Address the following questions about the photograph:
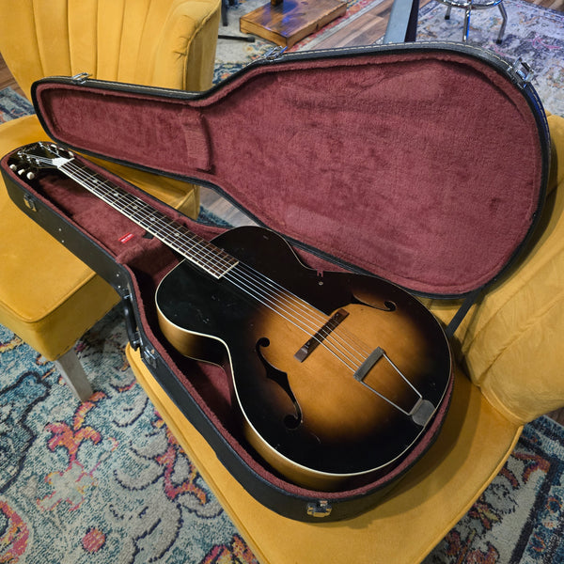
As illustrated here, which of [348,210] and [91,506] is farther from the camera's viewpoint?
[91,506]

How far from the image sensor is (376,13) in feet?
8.24

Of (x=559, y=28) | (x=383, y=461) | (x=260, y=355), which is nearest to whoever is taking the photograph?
(x=383, y=461)

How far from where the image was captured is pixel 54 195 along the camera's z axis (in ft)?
3.31

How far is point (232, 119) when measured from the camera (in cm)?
83

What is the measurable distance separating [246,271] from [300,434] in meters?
0.35

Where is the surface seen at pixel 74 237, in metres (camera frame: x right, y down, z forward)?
(-0.47, -0.10, 0.90)

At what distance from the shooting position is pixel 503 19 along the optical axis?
2.27 m

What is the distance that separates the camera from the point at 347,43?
7.54 ft

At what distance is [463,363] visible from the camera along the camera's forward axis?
807 millimetres

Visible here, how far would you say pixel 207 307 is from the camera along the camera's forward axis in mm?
756

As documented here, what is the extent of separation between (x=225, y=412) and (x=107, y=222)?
0.55 metres

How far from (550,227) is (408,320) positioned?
0.87 feet

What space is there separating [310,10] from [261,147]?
209cm

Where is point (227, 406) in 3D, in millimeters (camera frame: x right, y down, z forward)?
(-102, 235, 755)

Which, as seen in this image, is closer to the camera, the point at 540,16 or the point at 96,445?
the point at 96,445

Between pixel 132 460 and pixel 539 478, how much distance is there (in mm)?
1045

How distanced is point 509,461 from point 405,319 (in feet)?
2.11

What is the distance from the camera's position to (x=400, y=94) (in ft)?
1.99

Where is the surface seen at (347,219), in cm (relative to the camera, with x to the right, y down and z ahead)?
(13, -13, 81)

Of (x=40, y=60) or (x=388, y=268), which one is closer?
(x=388, y=268)

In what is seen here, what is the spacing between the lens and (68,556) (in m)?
0.89

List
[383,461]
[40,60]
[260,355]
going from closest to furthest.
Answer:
[383,461] → [260,355] → [40,60]
